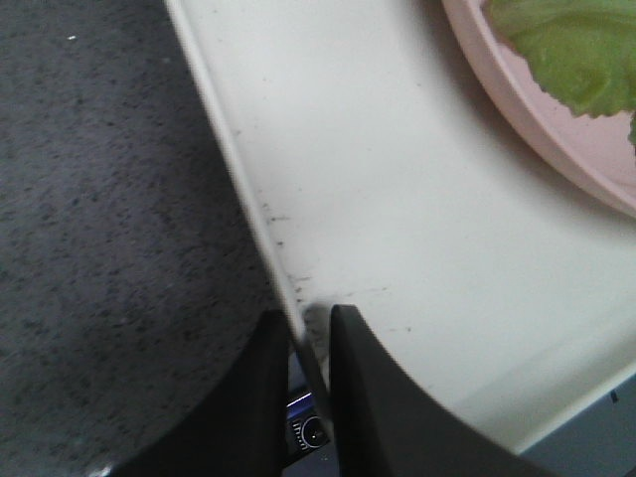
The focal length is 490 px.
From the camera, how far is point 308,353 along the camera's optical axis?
0.413 ft

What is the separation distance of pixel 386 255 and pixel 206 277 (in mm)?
108

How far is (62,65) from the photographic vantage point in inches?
9.04

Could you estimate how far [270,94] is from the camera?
0.465ft

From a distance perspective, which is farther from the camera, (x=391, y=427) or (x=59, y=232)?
(x=59, y=232)

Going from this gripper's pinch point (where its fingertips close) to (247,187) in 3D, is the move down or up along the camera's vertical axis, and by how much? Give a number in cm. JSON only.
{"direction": "up", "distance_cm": 3.8}

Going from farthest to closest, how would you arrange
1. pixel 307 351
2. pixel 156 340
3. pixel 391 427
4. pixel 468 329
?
pixel 156 340 → pixel 468 329 → pixel 307 351 → pixel 391 427

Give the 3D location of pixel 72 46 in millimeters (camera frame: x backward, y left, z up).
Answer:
(-232, 110, 80)

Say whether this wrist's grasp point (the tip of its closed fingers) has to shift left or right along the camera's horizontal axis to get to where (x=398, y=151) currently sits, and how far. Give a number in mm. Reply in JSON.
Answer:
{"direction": "right", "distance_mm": 28}

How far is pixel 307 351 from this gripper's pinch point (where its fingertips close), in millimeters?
7

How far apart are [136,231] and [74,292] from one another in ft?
0.119

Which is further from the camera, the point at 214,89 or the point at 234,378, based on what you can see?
the point at 214,89

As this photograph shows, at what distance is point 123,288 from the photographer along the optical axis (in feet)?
0.712

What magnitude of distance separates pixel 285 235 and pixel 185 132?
0.397ft

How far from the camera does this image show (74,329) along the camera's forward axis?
0.209m

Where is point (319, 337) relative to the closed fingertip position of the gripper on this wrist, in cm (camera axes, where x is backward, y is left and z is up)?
(-1.4, -0.3, -0.3)

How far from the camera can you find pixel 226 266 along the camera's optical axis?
0.228 metres

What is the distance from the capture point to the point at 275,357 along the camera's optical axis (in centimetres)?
9.1

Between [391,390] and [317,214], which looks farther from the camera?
[317,214]

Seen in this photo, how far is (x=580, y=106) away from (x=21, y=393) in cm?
23.7

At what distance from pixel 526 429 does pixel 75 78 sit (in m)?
0.231

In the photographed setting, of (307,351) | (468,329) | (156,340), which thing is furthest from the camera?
(156,340)

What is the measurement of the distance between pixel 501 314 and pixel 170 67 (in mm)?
184

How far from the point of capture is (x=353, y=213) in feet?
0.470

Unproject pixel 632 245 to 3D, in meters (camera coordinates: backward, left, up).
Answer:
(-0.174, -0.115, -0.010)

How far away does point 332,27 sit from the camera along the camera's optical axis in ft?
0.496

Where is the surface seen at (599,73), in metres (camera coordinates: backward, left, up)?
(-0.164, -0.098, 0.048)
